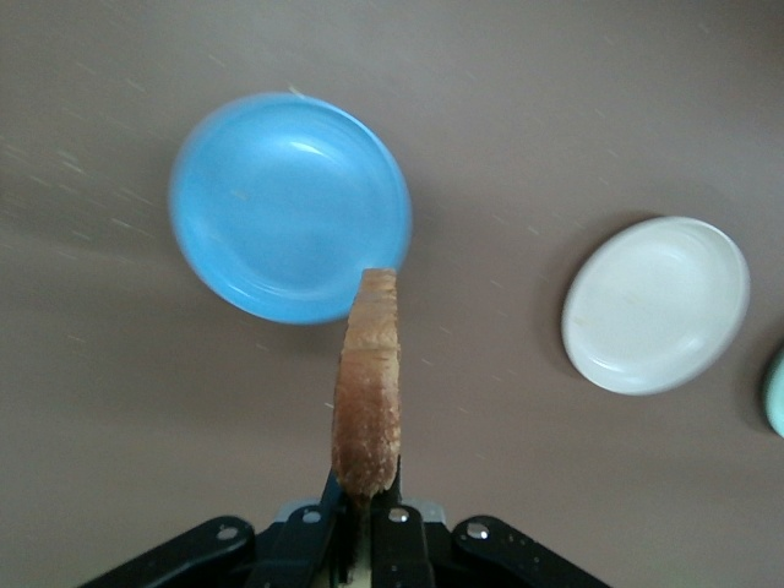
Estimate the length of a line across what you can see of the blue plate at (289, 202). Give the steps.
Real size ≈ 19.7 cm
Edge pixels: (203, 281), (371, 132)
Size in pixels = √((371 - 203)² + (281 - 132)²) = 225 px
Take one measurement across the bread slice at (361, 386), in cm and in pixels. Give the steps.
Real size ≈ 1.7 cm
Edge pixels: (336, 386), (397, 386)
Size in pixels = 397 - 336 = 61 px
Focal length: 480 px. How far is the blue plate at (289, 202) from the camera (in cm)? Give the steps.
Depth = focal length × real size / size in pixels = 480 × 19.7 / 225 = 42.0 cm
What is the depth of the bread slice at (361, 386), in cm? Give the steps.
Depth = focal length × real size / size in pixels = 480 × 1.7 / 61 = 13.4 cm
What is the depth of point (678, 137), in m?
0.449
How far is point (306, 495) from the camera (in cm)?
56.5
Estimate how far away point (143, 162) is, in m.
0.402
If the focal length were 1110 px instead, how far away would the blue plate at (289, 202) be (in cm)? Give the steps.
Depth = focal length × real size / size in pixels = 1110 × 19.7 / 225 = 97.2 cm
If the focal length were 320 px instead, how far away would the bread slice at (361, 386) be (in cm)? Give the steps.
Depth = focal length × real size / size in pixels = 320 × 1.7 / 61 = 8.9 cm
